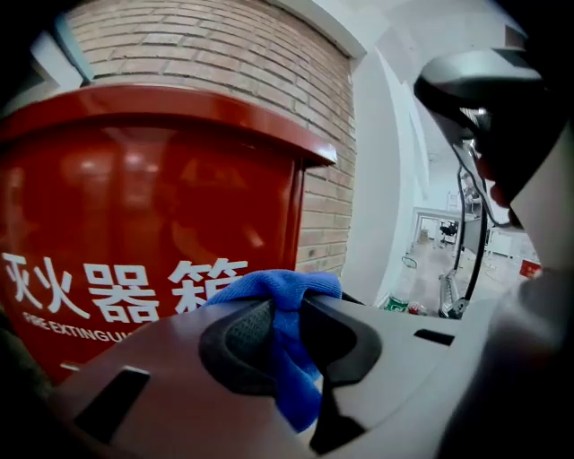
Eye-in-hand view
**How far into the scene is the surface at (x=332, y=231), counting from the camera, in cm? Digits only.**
52.1

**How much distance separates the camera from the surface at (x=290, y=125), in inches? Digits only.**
3.0

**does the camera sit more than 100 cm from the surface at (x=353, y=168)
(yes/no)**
No

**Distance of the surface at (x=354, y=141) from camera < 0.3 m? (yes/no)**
No

